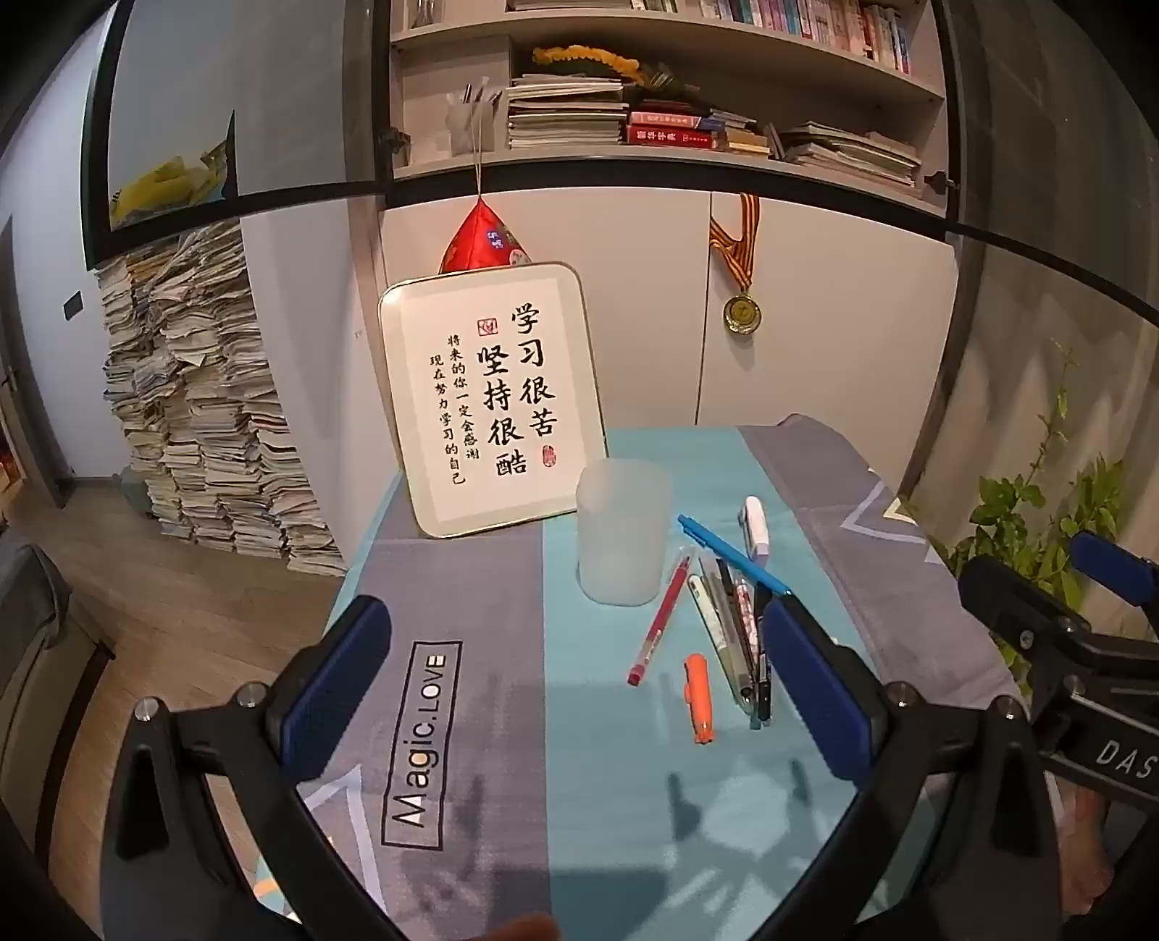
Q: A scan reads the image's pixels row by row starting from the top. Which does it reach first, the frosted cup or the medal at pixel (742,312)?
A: The medal.
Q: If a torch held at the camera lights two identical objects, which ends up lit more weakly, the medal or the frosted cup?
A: The medal.
